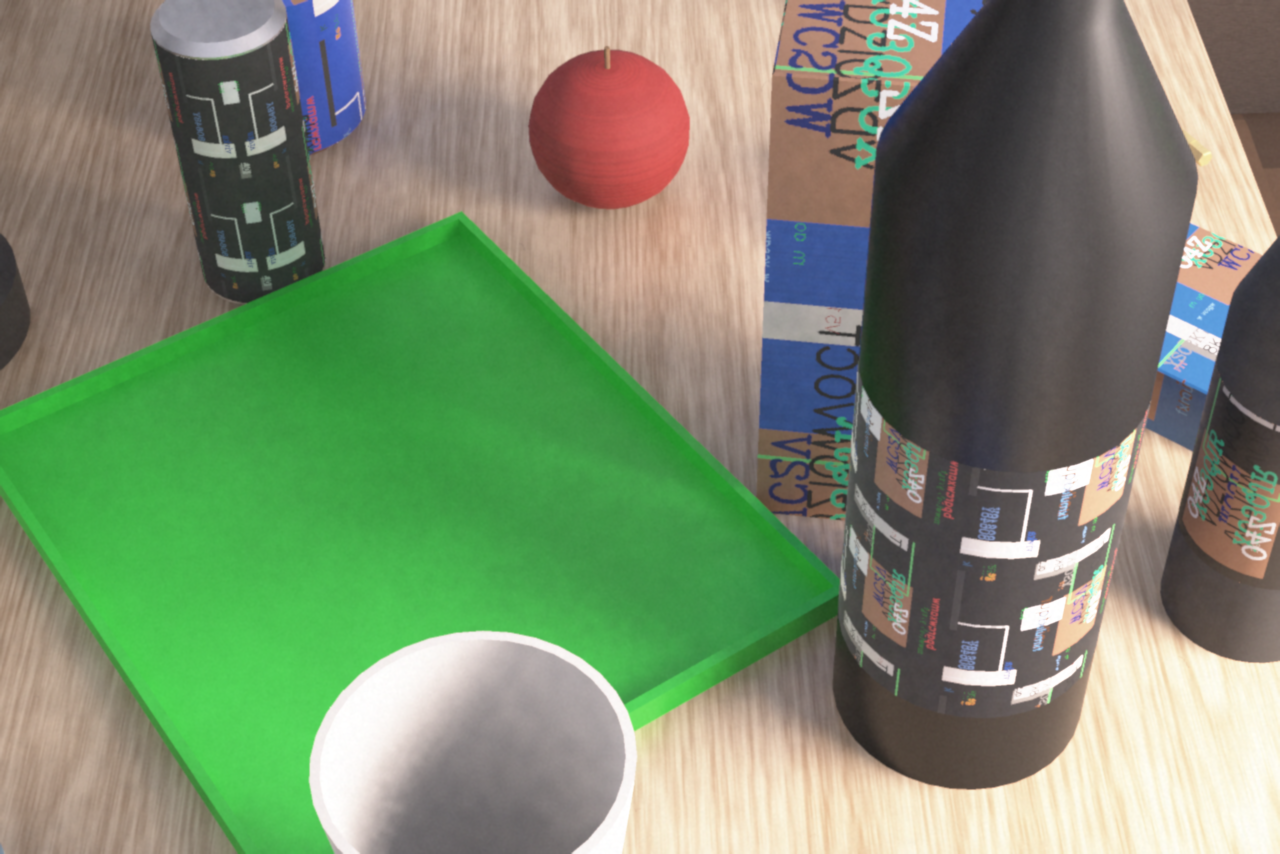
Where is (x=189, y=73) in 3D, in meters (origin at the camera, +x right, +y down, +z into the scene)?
(-0.174, -0.137, 0.795)

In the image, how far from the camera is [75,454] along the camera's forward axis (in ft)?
2.675

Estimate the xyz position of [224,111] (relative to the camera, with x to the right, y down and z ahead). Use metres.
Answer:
(-0.163, -0.124, 0.806)

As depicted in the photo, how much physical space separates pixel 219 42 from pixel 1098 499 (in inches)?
15.18

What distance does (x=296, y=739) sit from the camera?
2.344ft

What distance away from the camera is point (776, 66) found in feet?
2.137

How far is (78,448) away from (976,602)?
1.243 feet

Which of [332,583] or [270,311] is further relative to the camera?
[270,311]

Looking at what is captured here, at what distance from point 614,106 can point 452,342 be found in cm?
12.4

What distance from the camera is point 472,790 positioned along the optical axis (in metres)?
0.640

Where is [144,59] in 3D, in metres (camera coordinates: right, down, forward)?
(-0.245, -0.181, 1.015)

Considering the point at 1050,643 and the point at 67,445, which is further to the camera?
the point at 67,445

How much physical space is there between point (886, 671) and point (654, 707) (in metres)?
0.089

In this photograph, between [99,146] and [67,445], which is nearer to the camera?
[67,445]

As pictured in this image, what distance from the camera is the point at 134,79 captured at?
1003 mm

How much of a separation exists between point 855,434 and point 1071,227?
125 mm

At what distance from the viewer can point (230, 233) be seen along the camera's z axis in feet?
2.786

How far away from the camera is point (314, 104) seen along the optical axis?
933 millimetres

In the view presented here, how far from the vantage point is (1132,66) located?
529mm

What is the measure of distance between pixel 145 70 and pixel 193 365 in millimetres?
224

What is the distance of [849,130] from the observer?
2.164 ft

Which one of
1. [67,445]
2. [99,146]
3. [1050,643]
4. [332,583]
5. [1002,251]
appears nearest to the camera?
[1002,251]

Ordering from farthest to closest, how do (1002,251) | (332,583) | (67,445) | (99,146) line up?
1. (99,146)
2. (67,445)
3. (332,583)
4. (1002,251)
